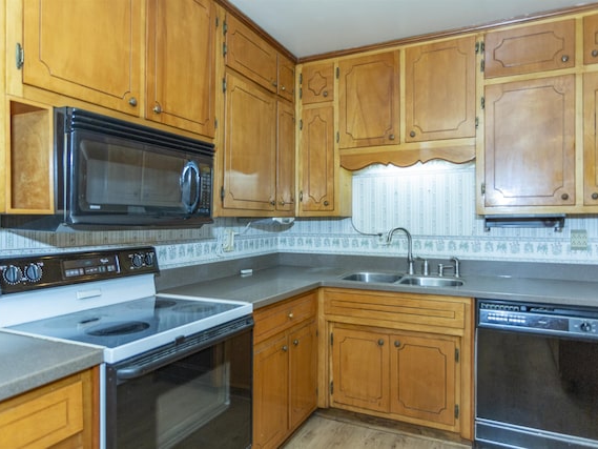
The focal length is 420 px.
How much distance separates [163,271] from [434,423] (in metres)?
1.69

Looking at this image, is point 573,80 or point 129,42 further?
point 573,80

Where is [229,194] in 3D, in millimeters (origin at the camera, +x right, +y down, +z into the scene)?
(-361, -159, 2189)

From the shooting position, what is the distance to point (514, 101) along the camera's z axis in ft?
7.83

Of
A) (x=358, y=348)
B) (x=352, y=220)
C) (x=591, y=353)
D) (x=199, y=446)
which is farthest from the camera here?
(x=352, y=220)

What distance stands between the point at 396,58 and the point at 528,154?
98 cm

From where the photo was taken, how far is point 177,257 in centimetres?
226

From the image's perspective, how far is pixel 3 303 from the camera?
1410 millimetres

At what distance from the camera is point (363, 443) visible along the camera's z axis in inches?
91.8

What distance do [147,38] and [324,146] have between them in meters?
1.45

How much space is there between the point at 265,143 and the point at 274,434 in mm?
1599

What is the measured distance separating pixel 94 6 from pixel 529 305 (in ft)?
7.45

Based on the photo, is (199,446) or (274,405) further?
(274,405)

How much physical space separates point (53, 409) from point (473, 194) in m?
2.53

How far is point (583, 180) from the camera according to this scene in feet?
7.38

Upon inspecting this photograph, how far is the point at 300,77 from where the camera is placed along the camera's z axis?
2926mm

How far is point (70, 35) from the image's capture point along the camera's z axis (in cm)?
138

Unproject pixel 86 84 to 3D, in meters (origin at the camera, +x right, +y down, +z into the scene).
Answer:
(-0.73, -0.48, 1.43)

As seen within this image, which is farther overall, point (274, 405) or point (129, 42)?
point (274, 405)

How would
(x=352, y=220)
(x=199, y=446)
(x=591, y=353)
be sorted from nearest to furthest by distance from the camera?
(x=199, y=446) → (x=591, y=353) → (x=352, y=220)

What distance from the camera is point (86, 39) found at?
143 cm

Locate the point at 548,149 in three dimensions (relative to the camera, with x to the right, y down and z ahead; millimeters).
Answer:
(1356, -406, 2316)

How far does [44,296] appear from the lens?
153 centimetres
